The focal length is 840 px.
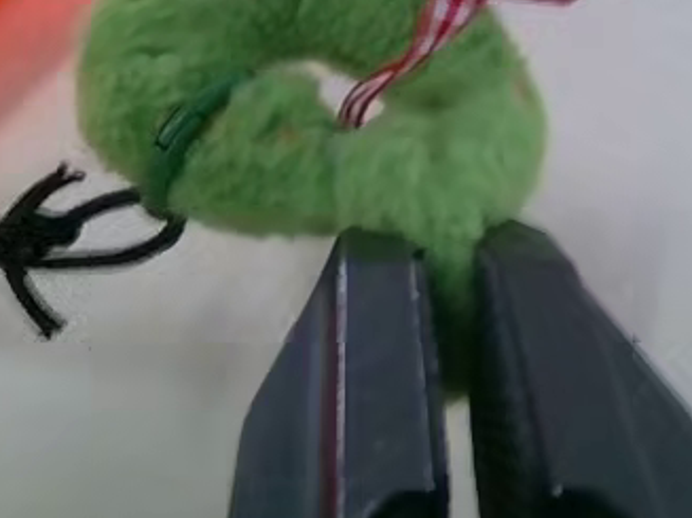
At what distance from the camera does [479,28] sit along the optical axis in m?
0.099

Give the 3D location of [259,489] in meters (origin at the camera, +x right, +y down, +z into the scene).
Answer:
(-0.006, 0.017, 0.064)

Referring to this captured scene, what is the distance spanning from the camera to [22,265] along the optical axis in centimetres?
14.5

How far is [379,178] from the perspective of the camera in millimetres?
92

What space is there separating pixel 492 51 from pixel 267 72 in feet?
0.090

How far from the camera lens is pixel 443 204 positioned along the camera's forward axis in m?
0.089

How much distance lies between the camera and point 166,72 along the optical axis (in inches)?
3.88

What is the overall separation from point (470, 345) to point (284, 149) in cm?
3.1

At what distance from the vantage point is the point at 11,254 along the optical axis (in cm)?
14.5

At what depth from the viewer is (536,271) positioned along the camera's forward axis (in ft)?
0.260

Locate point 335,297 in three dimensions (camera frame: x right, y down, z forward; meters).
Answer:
(-0.001, 0.003, 0.078)

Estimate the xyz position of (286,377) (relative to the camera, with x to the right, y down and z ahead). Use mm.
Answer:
(-5, 10, 70)

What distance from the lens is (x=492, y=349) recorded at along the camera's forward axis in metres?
0.075

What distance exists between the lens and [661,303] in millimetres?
155

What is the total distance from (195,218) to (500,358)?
4.5 centimetres
